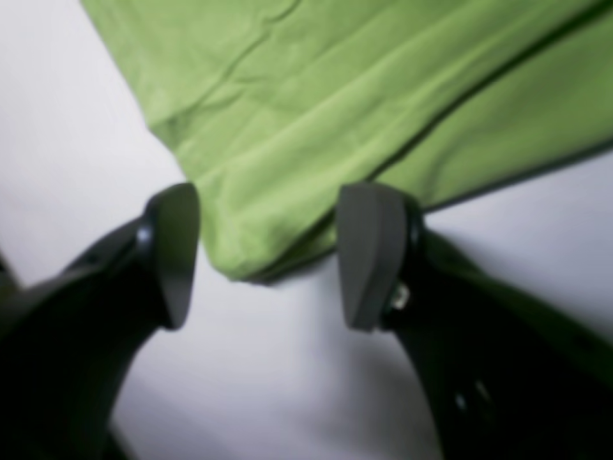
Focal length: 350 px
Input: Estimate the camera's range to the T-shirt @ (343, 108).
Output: approx. 6 inches
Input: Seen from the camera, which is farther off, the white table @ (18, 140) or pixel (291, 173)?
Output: the white table @ (18, 140)
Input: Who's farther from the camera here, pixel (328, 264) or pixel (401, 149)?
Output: pixel (328, 264)
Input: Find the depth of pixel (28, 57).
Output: approx. 9 inches
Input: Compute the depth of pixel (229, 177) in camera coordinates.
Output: approx. 8 inches
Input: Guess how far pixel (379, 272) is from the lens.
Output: approx. 3 inches
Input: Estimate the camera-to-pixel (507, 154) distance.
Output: approx. 6 inches
